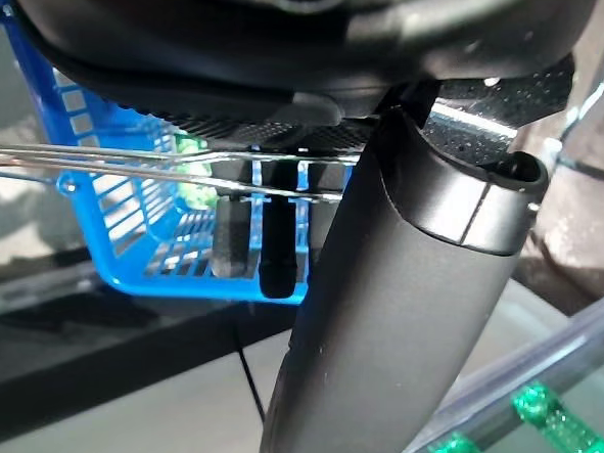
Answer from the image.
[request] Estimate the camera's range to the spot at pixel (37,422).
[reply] 62.7cm
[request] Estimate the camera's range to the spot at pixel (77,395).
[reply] 64.9cm
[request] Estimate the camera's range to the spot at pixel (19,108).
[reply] 49.6cm
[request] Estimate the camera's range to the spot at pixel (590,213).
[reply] 88.1cm
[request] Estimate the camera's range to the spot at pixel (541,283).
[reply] 104.8cm
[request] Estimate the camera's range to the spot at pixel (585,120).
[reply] 82.2cm
